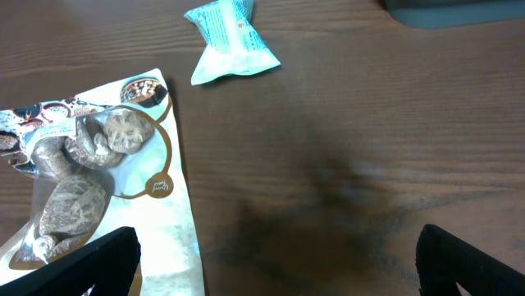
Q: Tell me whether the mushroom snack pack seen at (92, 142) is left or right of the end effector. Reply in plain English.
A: Aligning the TCP with the mushroom snack pack seen at (92, 142) requires a shift to the left.
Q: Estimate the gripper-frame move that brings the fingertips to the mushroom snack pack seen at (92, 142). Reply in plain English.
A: In the end effector's own frame, reaching the mushroom snack pack seen at (92, 142) takes a move of 0.145 m left, 0.022 m down and 0.131 m forward.
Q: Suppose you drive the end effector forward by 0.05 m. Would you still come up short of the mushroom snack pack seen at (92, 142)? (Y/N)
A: Y.
